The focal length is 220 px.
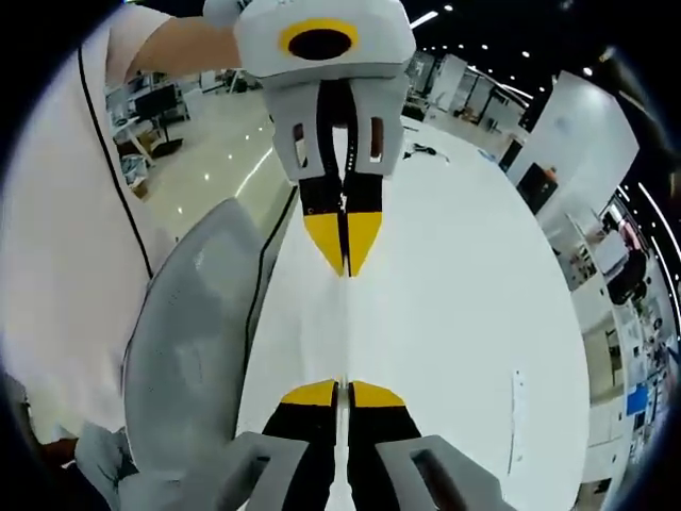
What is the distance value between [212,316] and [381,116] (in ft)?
1.170

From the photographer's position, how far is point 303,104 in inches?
3.40

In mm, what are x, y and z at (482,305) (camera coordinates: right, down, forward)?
(355, 78, 484)

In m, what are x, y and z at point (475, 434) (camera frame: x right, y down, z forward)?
(0.270, 0.325, 0.307)

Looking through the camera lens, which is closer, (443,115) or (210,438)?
(210,438)

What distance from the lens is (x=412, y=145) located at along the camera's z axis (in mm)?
935

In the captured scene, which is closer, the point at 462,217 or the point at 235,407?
the point at 235,407

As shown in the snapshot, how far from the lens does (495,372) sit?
0.390 m

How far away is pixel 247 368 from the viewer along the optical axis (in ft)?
1.066

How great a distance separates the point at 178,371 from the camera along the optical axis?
0.745ft

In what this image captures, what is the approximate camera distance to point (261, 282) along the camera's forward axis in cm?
42.3

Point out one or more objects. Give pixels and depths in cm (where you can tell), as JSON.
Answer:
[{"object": "table", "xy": [458, 309], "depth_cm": 46.4}, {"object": "bag", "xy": [343, 326]}]

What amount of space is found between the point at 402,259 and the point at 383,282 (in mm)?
88

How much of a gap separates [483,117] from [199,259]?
6823 mm

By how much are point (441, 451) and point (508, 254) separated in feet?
2.635

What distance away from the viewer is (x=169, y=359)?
22.1 centimetres

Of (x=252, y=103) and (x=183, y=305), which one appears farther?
(x=252, y=103)

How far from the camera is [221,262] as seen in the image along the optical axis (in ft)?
1.141
